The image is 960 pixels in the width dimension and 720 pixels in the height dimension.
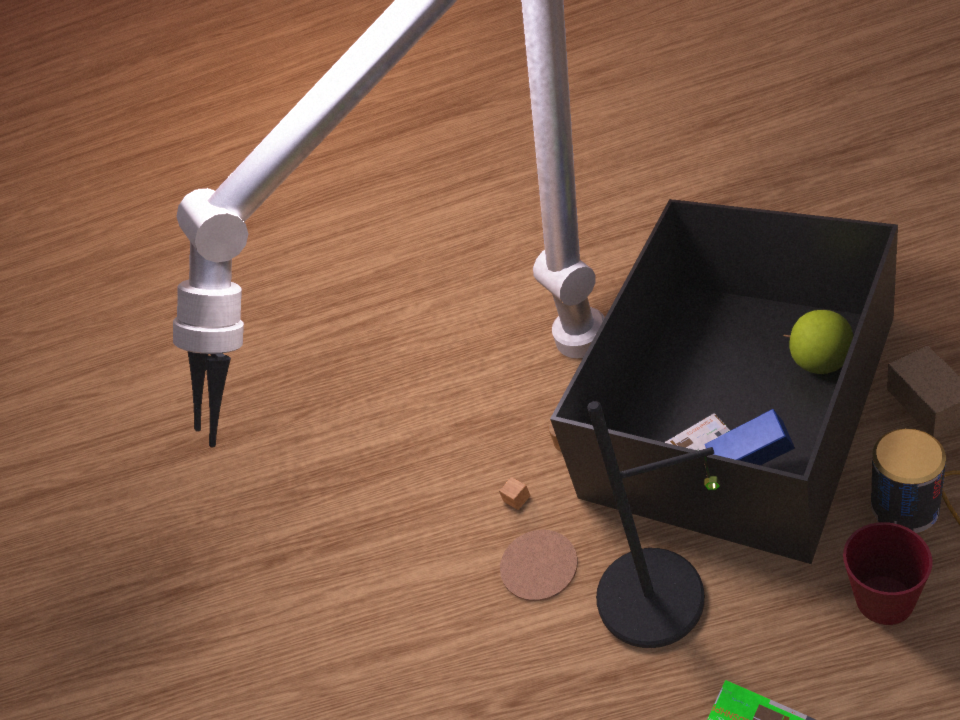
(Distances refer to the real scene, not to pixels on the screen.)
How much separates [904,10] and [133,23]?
1.97 metres

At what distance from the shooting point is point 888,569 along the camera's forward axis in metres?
1.09

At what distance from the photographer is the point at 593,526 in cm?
125.3

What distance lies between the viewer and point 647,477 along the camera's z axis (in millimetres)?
1165

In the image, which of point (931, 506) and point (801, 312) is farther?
point (801, 312)

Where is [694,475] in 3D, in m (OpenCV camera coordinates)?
(0.242, 0.130, 1.113)

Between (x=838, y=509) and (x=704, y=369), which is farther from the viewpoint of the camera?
(x=704, y=369)

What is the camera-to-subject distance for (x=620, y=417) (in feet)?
4.43

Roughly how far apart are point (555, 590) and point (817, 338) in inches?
18.13

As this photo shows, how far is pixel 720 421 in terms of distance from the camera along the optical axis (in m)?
1.27

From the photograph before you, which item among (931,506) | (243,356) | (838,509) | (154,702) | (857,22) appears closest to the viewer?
(931,506)

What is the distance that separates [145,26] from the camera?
2.67 m

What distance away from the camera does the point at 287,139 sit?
1077 mm

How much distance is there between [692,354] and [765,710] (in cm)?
52.0

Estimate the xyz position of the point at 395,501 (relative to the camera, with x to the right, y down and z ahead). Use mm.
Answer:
(-117, 196, 1365)

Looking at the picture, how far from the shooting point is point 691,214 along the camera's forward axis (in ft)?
4.48

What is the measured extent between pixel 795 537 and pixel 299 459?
719 mm
